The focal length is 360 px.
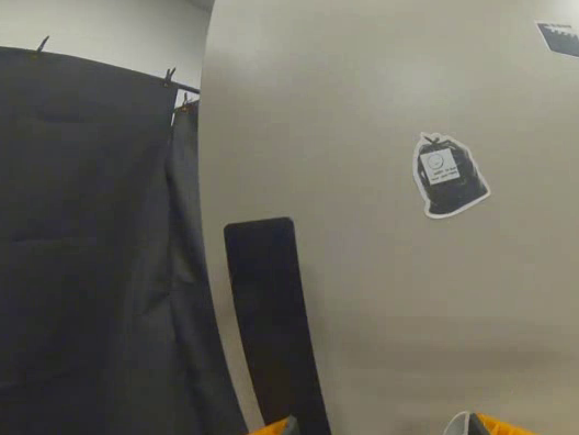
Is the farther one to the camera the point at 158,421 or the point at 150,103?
the point at 150,103

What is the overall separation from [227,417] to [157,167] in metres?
0.93

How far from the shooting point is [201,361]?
0.95 meters

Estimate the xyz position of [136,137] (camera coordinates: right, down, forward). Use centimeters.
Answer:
(-54.3, -32.4, 114.8)

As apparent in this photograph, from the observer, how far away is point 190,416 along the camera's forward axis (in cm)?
92.0

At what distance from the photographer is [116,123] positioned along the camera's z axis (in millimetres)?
1086

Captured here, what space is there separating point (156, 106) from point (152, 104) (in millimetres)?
16

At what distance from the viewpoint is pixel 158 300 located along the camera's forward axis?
3.391 ft

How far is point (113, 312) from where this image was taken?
0.90 metres

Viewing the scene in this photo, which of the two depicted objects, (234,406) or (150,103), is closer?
(234,406)

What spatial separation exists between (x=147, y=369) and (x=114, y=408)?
6.87 inches

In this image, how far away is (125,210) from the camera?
1045 millimetres

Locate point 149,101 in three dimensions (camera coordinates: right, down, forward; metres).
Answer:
(-0.550, -0.504, 1.227)

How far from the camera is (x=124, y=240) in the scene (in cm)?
101.3

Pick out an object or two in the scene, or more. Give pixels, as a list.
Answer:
- black vertical handle strip (276, 343)
- tall light grey cabinet door (432, 277)

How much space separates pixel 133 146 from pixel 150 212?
0.27m

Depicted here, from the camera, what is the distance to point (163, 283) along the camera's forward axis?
1.06 metres
